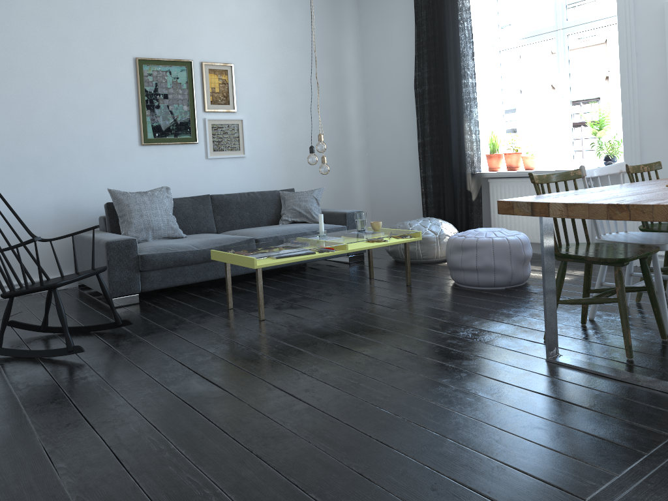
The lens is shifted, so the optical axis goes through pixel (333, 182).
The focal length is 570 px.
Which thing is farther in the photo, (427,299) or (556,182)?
(427,299)

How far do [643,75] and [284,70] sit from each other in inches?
138

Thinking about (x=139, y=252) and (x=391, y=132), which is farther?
(x=391, y=132)

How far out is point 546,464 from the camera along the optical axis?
1687 millimetres

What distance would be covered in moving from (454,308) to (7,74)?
3969mm

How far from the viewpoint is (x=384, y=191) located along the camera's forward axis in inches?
267

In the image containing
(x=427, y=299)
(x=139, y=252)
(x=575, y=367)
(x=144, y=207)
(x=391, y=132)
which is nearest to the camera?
(x=575, y=367)

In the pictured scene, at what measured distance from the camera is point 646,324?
298 centimetres

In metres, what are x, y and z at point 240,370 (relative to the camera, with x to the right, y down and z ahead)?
(-0.43, 0.87, 2.64)

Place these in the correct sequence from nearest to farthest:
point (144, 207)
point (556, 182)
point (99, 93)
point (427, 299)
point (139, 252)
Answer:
point (556, 182) < point (427, 299) < point (139, 252) < point (144, 207) < point (99, 93)

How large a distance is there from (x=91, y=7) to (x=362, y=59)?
312 centimetres

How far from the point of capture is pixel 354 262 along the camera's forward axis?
5.40 meters

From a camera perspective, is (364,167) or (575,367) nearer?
(575,367)

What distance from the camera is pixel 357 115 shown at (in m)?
6.91

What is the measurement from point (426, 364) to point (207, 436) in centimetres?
103

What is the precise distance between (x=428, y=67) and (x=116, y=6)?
3.06 metres

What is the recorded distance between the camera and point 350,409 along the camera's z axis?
7.06ft

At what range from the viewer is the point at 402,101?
6.45m

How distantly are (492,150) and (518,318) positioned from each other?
287 centimetres

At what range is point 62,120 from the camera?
195 inches

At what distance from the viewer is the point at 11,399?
2.45 metres

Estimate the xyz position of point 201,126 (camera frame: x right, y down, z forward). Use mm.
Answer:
(-1320, -555, 5710)

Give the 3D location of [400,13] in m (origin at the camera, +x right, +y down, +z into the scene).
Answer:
(0.74, -1.88, 6.40)
